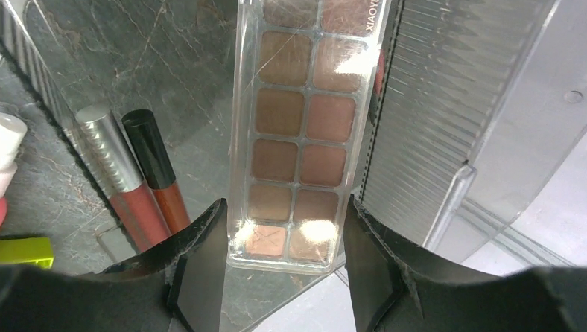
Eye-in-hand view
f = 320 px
Give me the depth of the spot at pixel (341, 53). (in cm) Return JSON.
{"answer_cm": 12.0}

Range to the spot at pixel (166, 313) in cm? Return JSON.
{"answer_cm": 6.7}

Is the separation between the spot at pixel (407, 211) and the camera under 8 centimeters? Return JSON.
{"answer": false}

Is the spot at pixel (172, 121) more in the foreground than the spot at pixel (293, 145)? Return JSON.
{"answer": false}

Which is closest to the camera between the spot at pixel (162, 313) and the spot at pixel (430, 138)? Return JSON.
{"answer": "spot at pixel (162, 313)"}

Tell me the distance between the spot at pixel (341, 53) and the spot at pixel (407, 211). (in cm) Return JSON.
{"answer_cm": 9.0}

